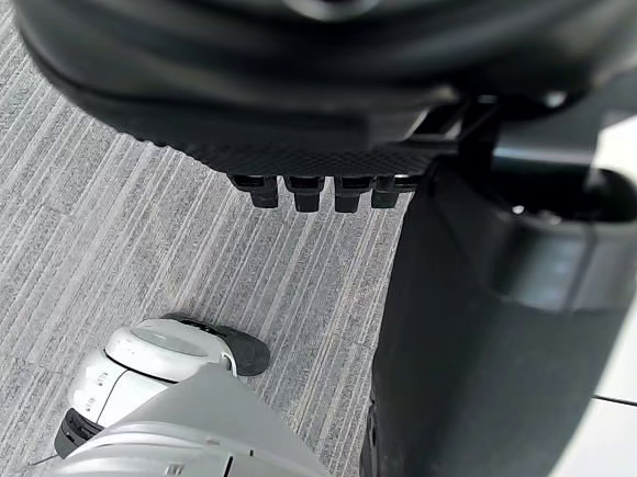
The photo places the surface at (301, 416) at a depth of 57 cm.
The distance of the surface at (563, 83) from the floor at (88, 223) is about 67 cm.
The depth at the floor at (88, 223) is 56 cm.
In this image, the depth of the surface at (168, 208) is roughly 60 cm.
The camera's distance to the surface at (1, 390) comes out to 49 cm.
